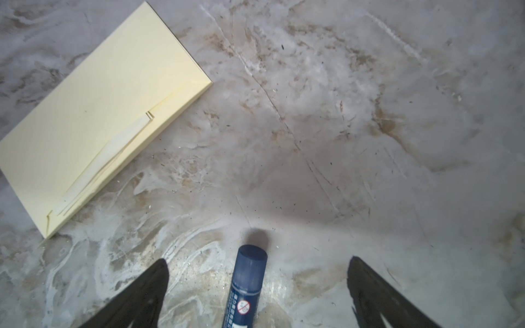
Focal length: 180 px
Prompt: Suppose a camera move to centre the envelope is too small. Which side of centre will the envelope still be on, left or right?
A) left
B) right
Response: A

Prompt: Seen from the wrist camera, if a straight sideways move brings the gripper against the envelope, which side of the envelope, right or left, gets touched?
A) right
B) left
Response: A

